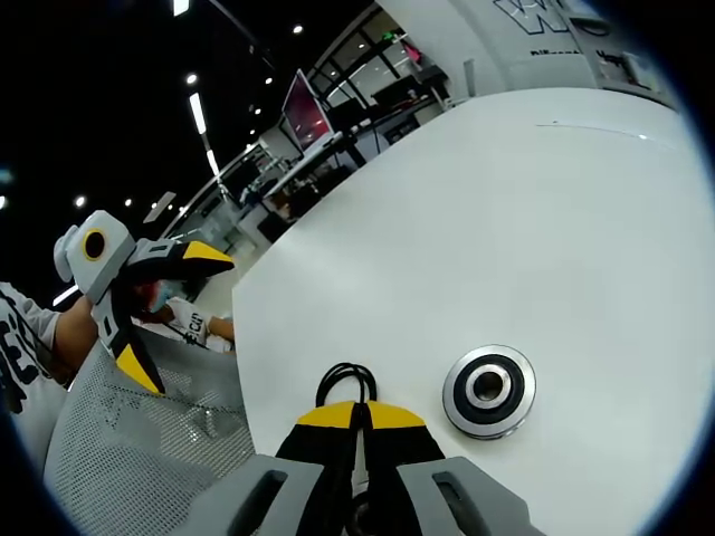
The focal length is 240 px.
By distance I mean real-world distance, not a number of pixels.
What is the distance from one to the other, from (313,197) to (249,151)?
7.541 ft

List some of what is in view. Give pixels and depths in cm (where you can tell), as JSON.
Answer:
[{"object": "ring", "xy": [348, 383]}, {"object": "wheel", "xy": [488, 389], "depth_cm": 8.1}]

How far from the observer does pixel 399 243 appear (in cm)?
22.9

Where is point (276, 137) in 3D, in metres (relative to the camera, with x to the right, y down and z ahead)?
(-1.742, -3.078, 4.045)

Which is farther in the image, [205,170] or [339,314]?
[205,170]

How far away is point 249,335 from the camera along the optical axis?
0.284 m

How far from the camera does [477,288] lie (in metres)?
0.140

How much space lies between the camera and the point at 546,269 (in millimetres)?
114

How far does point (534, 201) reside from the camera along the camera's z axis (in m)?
0.156

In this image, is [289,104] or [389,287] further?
[289,104]

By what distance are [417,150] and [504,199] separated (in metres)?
0.346

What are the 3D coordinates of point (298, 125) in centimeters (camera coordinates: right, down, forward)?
(-20.9, -54.8, 66.2)

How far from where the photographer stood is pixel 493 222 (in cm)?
17.1

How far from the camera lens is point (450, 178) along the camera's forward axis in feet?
0.884

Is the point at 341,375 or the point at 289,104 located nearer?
the point at 341,375

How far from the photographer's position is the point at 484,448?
0.249 ft

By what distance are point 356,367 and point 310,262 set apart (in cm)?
20.7

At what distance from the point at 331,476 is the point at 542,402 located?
0.307ft
